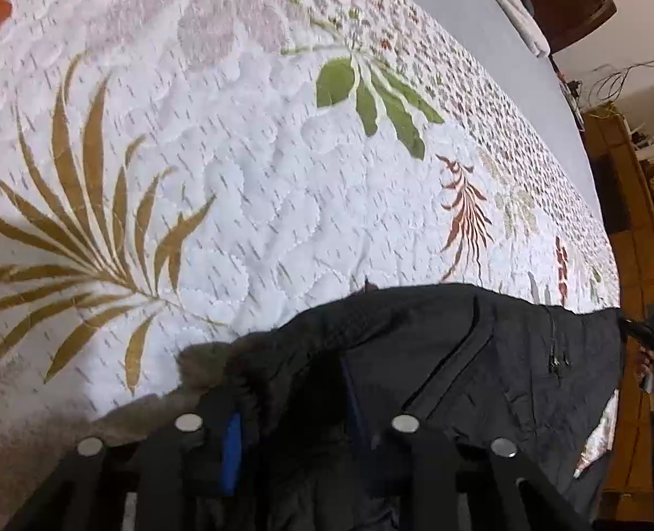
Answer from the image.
### How far does the camera sit from the black pants at pixel column 484, row 358 (m)? A rough figure will do.
0.17

### Estimate the true distance between the black pants at pixel column 484, row 358 and the surface at column 503, row 61. I need it in m. A rough figure will do.
0.52

### Estimate the camera's range to the quilt at pixel column 186, row 169. I need it in m. A rough figure will do.
0.10

### What's the z-distance of the surface at column 102, row 114 from the camera (m)? A rough figure will do.
0.08

